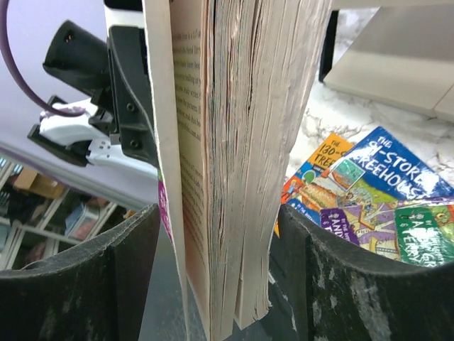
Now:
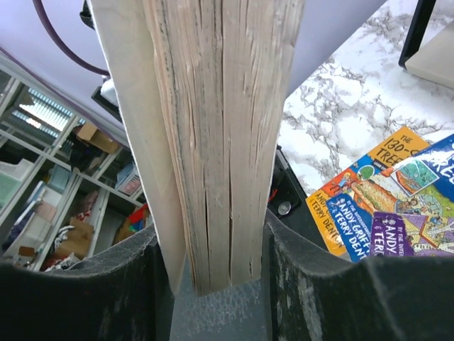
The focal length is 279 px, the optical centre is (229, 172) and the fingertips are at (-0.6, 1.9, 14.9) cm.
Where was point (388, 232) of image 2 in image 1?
[334, 225]
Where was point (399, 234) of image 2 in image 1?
[343, 224]
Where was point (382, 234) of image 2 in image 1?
[330, 228]
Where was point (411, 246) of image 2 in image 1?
[354, 233]
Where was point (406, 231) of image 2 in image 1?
[348, 221]
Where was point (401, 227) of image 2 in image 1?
[344, 218]
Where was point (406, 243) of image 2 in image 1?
[350, 231]
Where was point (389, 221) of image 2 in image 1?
[334, 215]
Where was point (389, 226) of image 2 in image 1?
[334, 220]
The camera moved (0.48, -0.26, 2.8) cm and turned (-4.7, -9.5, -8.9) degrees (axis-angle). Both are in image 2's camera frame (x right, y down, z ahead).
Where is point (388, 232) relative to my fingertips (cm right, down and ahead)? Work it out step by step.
Match in image 1: (334, 225)
Lens distortion: small
With the camera's turn undone = (334, 225) rotated by (4.7, 9.5, 8.9) degrees = (380, 225)
Disparity in x = 380 − 388 = -8 px, too small to triangulate
Depth by eye ≈ 32.5 cm
Right of the camera ≈ 18.8 cm
Down from the camera ≈ 7.1 cm
Offset = (right, down, depth) − fingertips = (18.8, 7.1, 32.5) − (-0.6, 1.9, 14.9) = (19.4, 5.2, 17.6) cm
Is that point where the fingertips would close? no
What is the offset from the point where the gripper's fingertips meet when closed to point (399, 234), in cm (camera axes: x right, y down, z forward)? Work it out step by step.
Match in image 1: (343, 224)
Lens distortion: small
With the camera's turn undone = (343, 224) rotated by (4.7, 9.5, 8.9) degrees = (390, 226)
Disparity in x = 390 − 399 = -9 px, too small to triangulate
Depth by eye ≈ 31.8 cm
Right of the camera ≈ 19.6 cm
Down from the camera ≈ 7.1 cm
Offset = (right, down, depth) − fingertips = (19.6, 7.1, 31.8) − (-0.6, 1.9, 14.9) = (20.2, 5.2, 16.9) cm
Is that point where the fingertips would close? no
